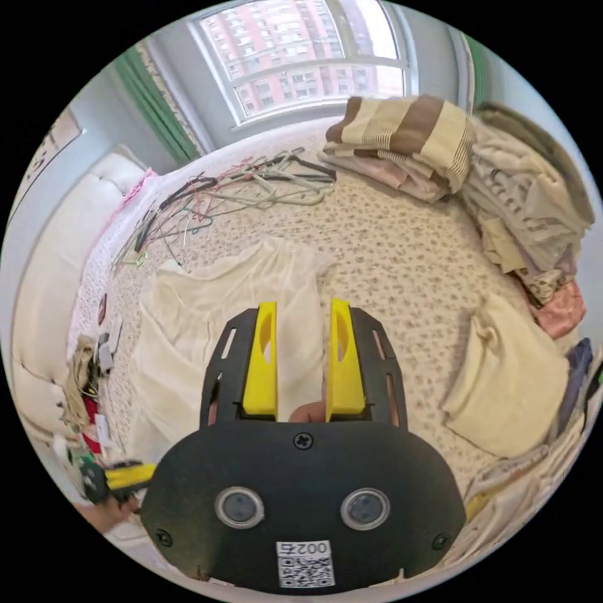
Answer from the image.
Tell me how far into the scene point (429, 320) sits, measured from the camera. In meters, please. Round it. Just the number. 0.24
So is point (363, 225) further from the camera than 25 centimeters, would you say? yes
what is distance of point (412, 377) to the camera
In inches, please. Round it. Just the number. 8
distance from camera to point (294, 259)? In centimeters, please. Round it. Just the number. 33
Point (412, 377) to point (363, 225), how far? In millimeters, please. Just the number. 293
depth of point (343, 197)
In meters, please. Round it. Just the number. 0.37
